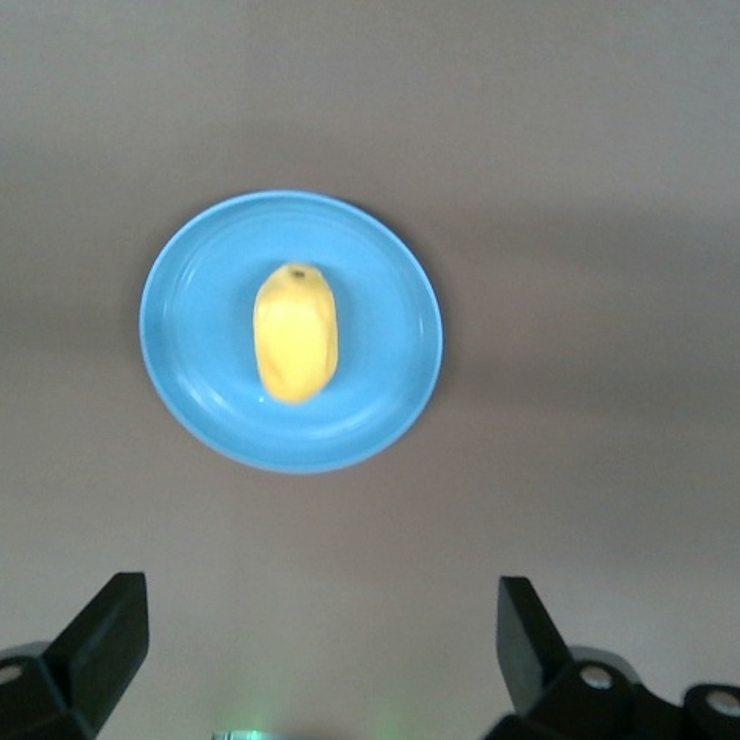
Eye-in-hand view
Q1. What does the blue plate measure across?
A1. 196 millimeters

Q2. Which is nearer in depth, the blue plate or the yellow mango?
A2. the yellow mango

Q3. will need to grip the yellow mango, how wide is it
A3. 49 millimeters

